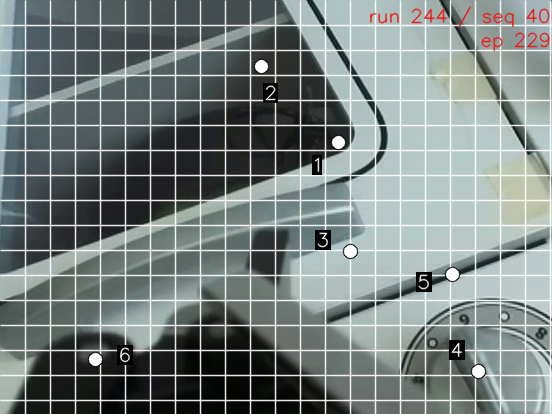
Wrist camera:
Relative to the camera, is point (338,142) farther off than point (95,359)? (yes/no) Yes
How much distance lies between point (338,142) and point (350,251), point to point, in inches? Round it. 2 inches
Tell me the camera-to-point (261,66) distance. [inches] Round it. 13 inches
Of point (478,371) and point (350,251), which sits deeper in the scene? Point (350,251)
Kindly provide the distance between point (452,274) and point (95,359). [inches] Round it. 6 inches
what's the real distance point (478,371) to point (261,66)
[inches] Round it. 7 inches
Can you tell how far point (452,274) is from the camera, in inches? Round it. 9 inches
